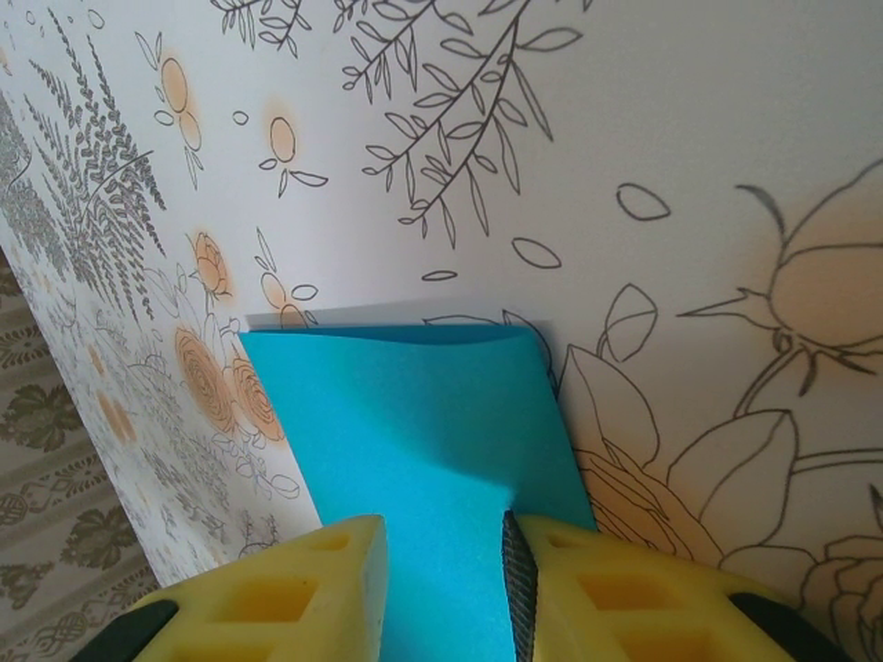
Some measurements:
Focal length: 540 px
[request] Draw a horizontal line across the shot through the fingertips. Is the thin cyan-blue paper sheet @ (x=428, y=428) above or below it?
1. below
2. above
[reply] 2
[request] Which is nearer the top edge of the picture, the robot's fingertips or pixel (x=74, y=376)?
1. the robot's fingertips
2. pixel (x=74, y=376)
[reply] 2
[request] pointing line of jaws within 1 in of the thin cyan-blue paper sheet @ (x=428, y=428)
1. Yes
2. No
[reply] 1
